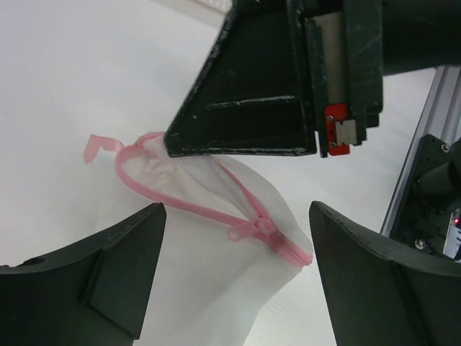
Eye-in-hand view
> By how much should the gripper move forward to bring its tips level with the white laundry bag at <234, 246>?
about 7.0 centimeters
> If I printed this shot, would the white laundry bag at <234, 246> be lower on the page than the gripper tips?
yes
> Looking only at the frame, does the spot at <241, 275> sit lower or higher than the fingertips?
lower
